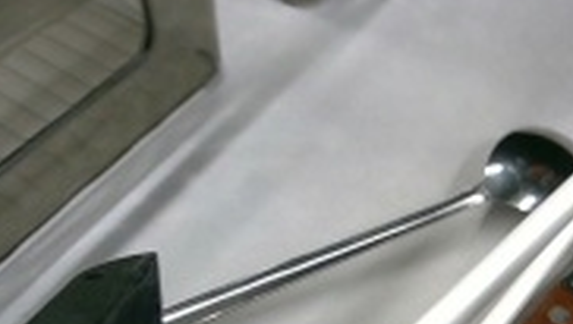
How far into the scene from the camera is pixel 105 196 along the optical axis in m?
0.22

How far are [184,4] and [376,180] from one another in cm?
8.1

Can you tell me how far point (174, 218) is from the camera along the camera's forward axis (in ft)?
0.71

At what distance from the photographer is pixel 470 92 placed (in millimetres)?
251

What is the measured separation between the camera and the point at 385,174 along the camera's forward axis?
0.23m

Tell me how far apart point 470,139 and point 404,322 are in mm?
77

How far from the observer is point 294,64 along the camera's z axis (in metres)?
0.26

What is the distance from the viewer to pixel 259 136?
9.37 inches

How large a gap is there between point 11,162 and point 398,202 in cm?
11.3

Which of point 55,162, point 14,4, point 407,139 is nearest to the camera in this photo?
point 14,4

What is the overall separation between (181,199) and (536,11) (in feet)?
0.55

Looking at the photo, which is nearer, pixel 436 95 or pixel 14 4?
pixel 14 4

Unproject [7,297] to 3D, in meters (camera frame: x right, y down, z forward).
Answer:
(-0.079, 0.039, 0.198)

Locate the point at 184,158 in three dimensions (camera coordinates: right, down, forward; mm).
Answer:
(-33, 0, 232)

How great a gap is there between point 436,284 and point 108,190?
0.352 feet

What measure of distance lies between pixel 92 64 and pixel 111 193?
60 mm

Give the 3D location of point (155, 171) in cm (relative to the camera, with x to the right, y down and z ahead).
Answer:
(-4.2, 0.4, 22.9)

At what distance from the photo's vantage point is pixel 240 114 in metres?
0.24

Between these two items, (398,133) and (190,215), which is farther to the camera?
(398,133)

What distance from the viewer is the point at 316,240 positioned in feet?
0.69

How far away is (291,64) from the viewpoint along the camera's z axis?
262mm

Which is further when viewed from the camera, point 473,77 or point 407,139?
point 473,77

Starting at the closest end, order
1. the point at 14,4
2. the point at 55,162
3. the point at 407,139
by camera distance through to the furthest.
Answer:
the point at 14,4 → the point at 55,162 → the point at 407,139
